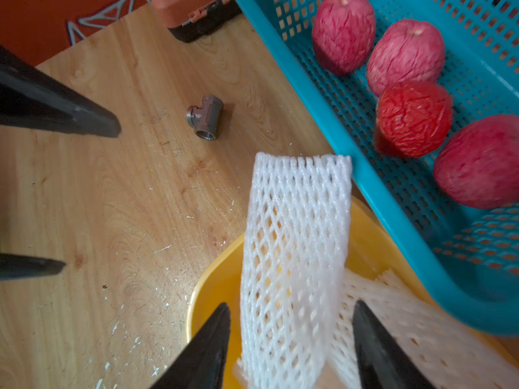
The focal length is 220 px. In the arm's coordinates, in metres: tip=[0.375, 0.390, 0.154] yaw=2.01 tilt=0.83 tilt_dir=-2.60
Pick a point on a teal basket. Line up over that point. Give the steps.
Teal basket: pixel (507, 265)
Where the gripper would land: (300, 305)
Error right in the picture: about 0.127 m
Error up in the picture: about 0.022 m
Picture right, in the arm's axes = (cos(yaw), sin(yaw)) = (cos(2.01), sin(2.01)) = (-0.425, 0.905)
Picture up, in the arm's axes = (-sin(yaw), cos(yaw)) = (-0.905, -0.425)
Move = error right * picture right + error up * picture up = 0.127 * (-0.425, 0.905) + 0.022 * (-0.905, -0.425) = (-0.074, 0.106) m
New position = tip + move = (0.375, 0.390) + (-0.074, 0.106) = (0.301, 0.496) m
Distance to move = sqrt((-0.074)^2 + 0.106^2) = 0.129 m
Lined up before moving (within 0.02 m)? 0.129 >= 0.02, so no
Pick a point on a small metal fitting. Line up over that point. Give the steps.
Small metal fitting: pixel (202, 118)
Where the gripper would land: (300, 305)
Error right in the picture: about -0.123 m
Error up in the picture: about 0.183 m
Picture right, in the arm's axes = (cos(yaw), sin(yaw)) = (cos(2.01), sin(2.01)) = (-0.425, 0.905)
Picture up, in the arm's axes = (-sin(yaw), cos(yaw)) = (-0.905, -0.425)
Move = error right * picture right + error up * picture up = -0.123 * (-0.425, 0.905) + 0.183 * (-0.905, -0.425) = (-0.113, -0.189) m
New position = tip + move = (0.375, 0.390) + (-0.113, -0.189) = (0.262, 0.201) m
Distance to move = sqrt((-0.113)^2 + (-0.189)^2) = 0.220 m
Lined up before moving (within 0.02 m)? 0.220 >= 0.02, so no
